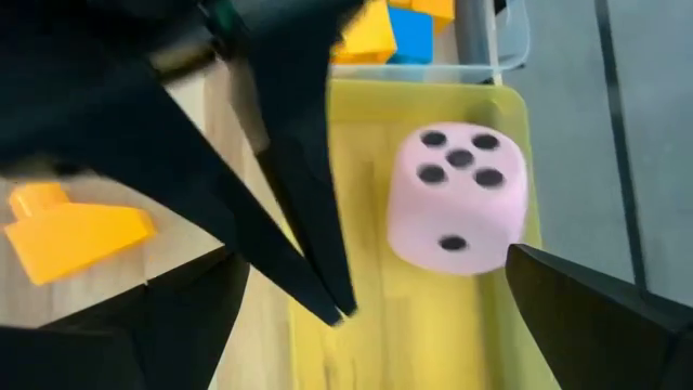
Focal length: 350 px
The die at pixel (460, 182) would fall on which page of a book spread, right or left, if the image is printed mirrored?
left
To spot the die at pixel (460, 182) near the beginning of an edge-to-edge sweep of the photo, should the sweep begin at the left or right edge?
right
